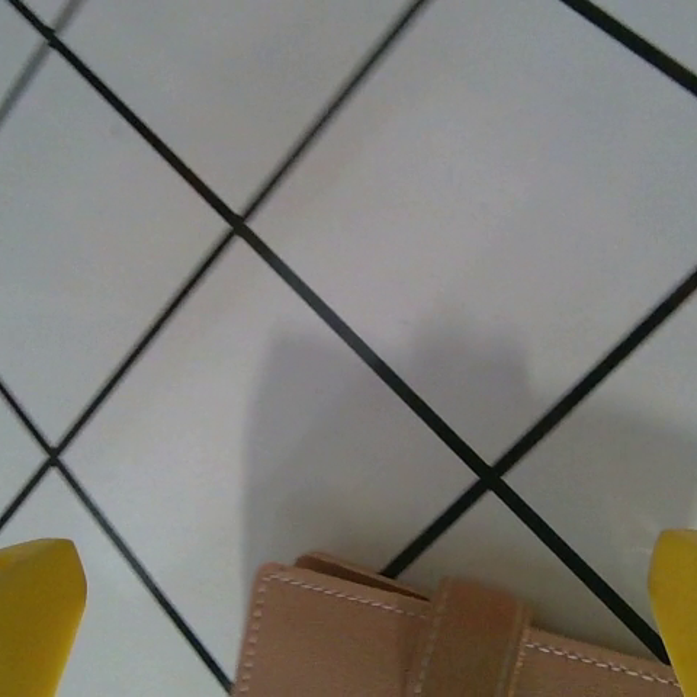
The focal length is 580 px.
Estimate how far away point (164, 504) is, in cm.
17.5
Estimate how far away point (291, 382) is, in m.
0.163
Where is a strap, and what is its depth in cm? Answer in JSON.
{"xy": [469, 645], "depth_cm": 12.6}
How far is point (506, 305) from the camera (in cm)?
14.5
